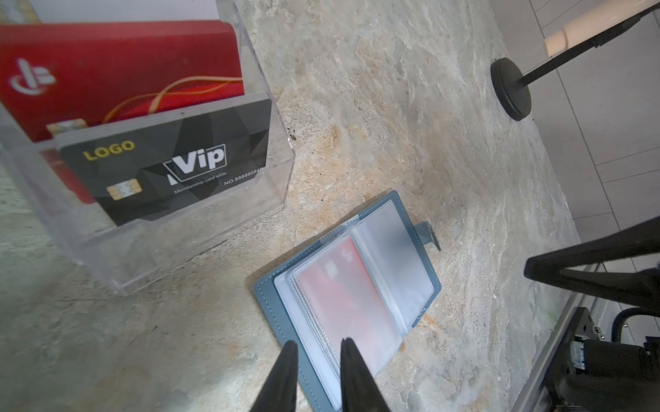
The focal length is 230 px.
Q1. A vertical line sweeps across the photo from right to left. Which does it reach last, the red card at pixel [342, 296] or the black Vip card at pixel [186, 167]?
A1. The black Vip card.

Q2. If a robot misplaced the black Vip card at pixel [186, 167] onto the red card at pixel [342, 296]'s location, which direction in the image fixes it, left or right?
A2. Left.

